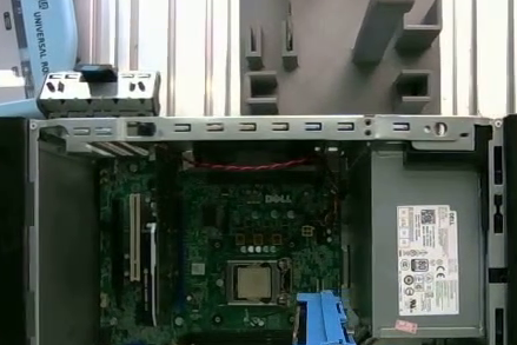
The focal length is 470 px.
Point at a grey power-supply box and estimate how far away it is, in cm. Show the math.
Position in the image: (424, 250)
Opposite edges: (420, 336), (430, 153)
Size in pixels = √((430 − 420)² + (336 − 153)²) = 183 px
Physical size ≈ 12.9 cm
Distance = focal length × physical size ÷ size in pixels = 470 × 12.9 ÷ 183 = 33.1 cm
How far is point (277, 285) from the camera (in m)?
0.465
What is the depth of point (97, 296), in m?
0.464
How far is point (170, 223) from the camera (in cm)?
43.0
